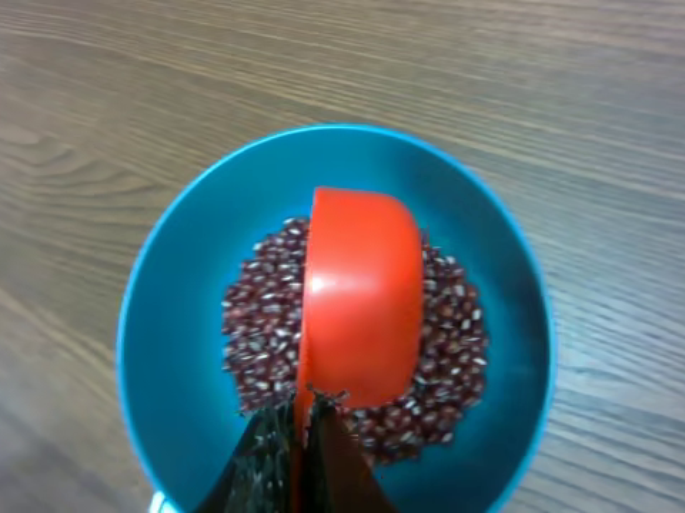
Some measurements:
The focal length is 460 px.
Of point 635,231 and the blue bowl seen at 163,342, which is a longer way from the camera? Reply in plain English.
Point 635,231 is the farther one.

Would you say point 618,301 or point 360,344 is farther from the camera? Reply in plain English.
Point 618,301.

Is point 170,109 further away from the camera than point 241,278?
Yes.

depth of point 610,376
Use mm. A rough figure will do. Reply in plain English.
Point 610,376 sits about 237 millimetres away.

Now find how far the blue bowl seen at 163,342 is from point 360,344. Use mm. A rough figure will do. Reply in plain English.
It comes to 125 millimetres.

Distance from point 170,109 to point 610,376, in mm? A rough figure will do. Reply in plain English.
About 330 millimetres, straight-line.

